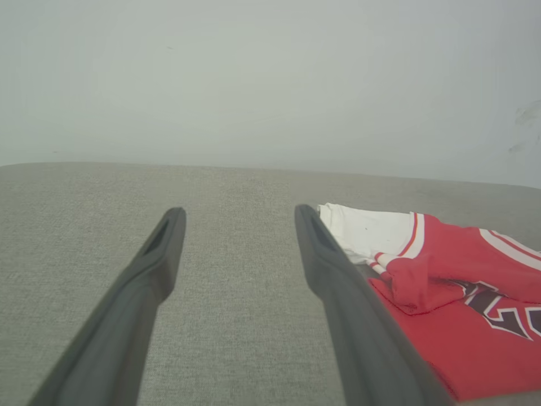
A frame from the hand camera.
- The garment near column 486, row 339 or the spot at column 443, row 161, farther from camera? Tell me briefly.
- The farther one is the spot at column 443, row 161.
- How far off is the spot at column 243, row 19 from whoever took this picture (centimeters)? Roughly is fine. Tell me briefly.
- Depth: 49 cm.
- How far away from the viewer does the spot at column 129, row 246 sit (centimeters)? Roughly is fine. Tell me briefly.
- Maybe 27 cm.
- Find the depth of the spot at column 448, row 226. (Unit: centimeters) Roughly is fine. Tell me briefly.
- Approximately 35 cm.
- What is the distance between the camera and the spot at column 52, row 204 (centimeters)? Roughly is fine. Tell me briefly.
- Somewhere near 31 cm.
- I need to know which of the spot at column 87, row 43 and the spot at column 362, row 114 is farther from the camera. Tell me briefly.
- The farther one is the spot at column 362, row 114.
